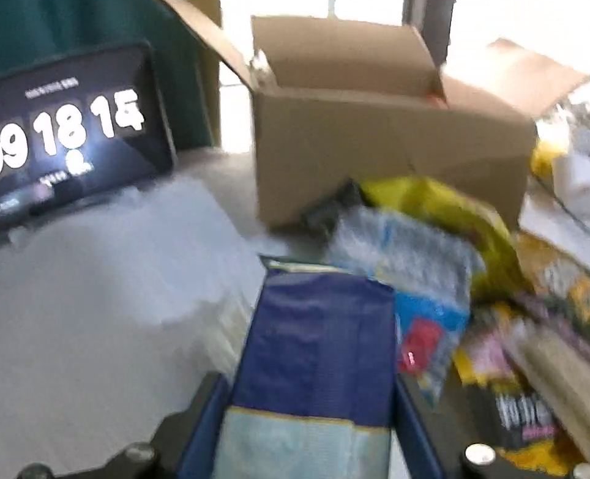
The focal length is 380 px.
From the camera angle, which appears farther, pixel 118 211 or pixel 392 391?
pixel 118 211

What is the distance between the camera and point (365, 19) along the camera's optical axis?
0.519 m

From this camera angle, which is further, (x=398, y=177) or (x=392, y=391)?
(x=398, y=177)

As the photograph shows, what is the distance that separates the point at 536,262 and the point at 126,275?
0.351 metres

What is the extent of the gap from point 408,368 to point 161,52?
1.387 ft

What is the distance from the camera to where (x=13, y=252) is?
0.301 metres

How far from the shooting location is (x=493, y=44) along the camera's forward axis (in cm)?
43.1

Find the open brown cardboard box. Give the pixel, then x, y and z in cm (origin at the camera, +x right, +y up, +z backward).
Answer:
[389,151], at (7.4, 7.2, -28.9)

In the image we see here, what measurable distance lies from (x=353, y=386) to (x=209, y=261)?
0.221 meters

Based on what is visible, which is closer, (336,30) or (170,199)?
(170,199)

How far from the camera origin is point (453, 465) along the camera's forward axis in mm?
67

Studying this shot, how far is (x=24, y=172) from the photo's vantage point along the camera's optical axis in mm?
316

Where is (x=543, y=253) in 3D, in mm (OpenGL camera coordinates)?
(234, -6, -300)

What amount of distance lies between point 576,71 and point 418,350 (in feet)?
1.220

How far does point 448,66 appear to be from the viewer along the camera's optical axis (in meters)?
0.470

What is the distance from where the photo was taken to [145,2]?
340 millimetres

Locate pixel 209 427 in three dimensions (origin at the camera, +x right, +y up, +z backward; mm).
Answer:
(-23, -48, -88)

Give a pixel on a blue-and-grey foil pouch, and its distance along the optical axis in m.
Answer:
(309,420), 0.094 m

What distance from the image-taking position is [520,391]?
0.582ft
